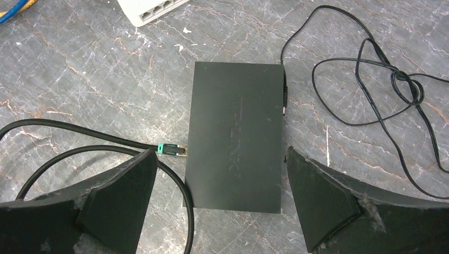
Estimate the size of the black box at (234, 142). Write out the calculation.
Physical span ≈ 15.7 cm
Edge pixels: (232, 209), (238, 63)
Apparent span = √((238 − 232)² + (209 − 63)²) = 146 px
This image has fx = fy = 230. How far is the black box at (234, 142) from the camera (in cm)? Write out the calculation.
Distance from the camera = focal length × physical span ÷ apparent span = 230 × 15.7 ÷ 146 = 24.7 cm
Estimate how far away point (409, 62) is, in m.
0.272
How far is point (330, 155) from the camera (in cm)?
25.8
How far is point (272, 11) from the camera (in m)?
0.293
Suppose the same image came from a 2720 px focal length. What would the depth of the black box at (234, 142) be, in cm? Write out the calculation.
Distance from the camera = focal length × physical span ÷ apparent span = 2720 × 15.7 ÷ 146 = 292.5 cm
